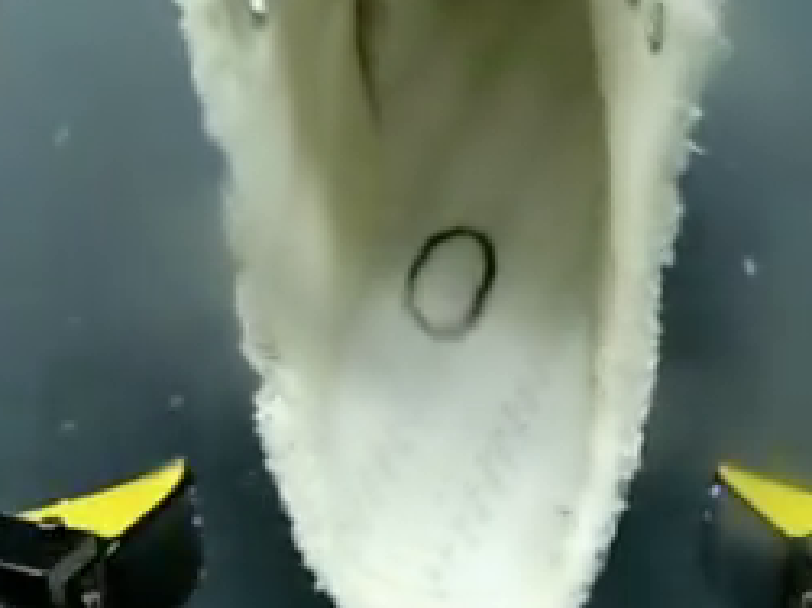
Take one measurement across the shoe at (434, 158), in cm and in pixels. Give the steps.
Actual size ≈ 8.7 cm
Endpoints: (225, 199), (701, 107)
Apparent size = √((701 − 225)² + (199 − 107)²) = 485 px
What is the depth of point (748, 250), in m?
0.197
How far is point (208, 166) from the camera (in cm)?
20.3
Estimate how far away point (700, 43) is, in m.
0.107
